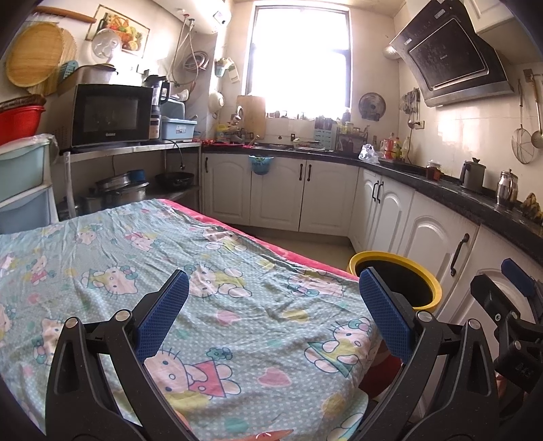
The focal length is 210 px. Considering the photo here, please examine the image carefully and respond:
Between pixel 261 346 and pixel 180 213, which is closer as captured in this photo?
pixel 261 346

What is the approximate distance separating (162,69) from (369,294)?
200.6cm

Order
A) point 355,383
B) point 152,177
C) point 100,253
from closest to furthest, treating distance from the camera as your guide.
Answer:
point 355,383 < point 100,253 < point 152,177

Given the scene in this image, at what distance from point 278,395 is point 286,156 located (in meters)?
1.518

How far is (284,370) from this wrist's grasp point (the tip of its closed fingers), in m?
0.149

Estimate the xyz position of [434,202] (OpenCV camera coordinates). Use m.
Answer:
(0.554, -0.047, 0.548)

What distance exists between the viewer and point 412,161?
1.464 meters

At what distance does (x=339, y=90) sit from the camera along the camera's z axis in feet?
6.103

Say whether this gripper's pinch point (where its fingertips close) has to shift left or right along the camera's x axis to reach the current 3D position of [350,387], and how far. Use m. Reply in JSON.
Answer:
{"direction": "right", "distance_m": 0.088}

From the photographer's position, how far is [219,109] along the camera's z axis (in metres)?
1.943

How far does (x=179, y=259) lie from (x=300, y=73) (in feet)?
7.404

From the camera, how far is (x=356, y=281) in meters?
0.342

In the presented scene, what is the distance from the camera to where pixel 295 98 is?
1950 mm

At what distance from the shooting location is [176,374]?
159 millimetres

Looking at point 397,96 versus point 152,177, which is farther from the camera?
point 397,96

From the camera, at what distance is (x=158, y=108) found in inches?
40.06

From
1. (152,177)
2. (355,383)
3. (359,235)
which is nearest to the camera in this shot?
(355,383)

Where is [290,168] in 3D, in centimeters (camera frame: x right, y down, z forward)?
(14.6, -35.9, 155.8)

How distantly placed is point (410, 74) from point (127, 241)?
2.438 metres

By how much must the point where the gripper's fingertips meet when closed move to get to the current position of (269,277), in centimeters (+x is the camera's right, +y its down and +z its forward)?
(-0.3, 7.5, 23.3)

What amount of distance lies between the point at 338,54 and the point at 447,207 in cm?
217.3

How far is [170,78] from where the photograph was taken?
1418mm

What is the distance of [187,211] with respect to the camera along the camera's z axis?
0.641 metres

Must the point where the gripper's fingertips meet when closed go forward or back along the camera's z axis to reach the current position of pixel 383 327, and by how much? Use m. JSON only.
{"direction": "back", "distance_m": 0.054}

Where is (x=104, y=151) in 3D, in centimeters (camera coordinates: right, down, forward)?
(-70.1, -27.0, 64.0)

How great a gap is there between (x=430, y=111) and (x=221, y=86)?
2036 mm

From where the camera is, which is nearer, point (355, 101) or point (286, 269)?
point (286, 269)
